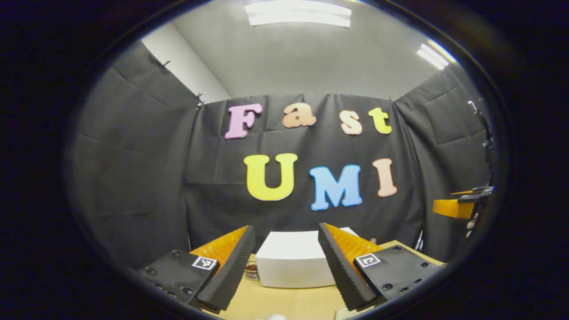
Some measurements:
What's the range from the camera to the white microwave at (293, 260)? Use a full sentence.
The white microwave at (293, 260) appears at a camera distance of 0.393 m.

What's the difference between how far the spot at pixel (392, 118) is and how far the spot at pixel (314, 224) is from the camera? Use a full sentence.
Along the optical axis, the spot at pixel (392, 118) lies beyond the spot at pixel (314, 224) by 0.239 m.

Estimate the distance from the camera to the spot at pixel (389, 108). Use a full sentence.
By my estimate, the spot at pixel (389, 108) is 1.089 m from the camera.

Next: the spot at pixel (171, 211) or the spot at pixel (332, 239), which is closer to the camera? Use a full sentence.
When the spot at pixel (171, 211) and the spot at pixel (332, 239) are compared by distance to the camera, the closer is the spot at pixel (332, 239).

